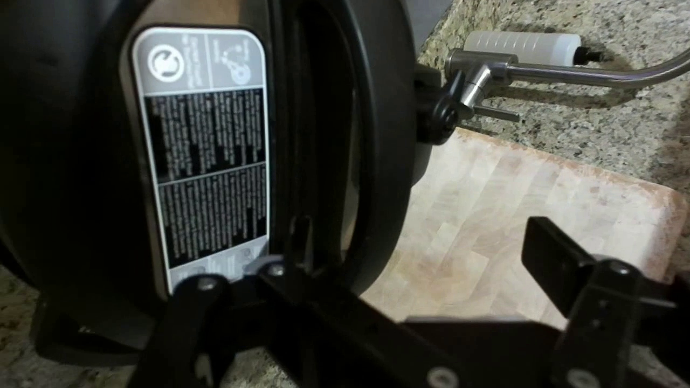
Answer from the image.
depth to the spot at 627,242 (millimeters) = 450
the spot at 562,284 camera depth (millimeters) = 133
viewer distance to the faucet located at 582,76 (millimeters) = 569
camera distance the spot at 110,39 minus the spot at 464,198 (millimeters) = -445
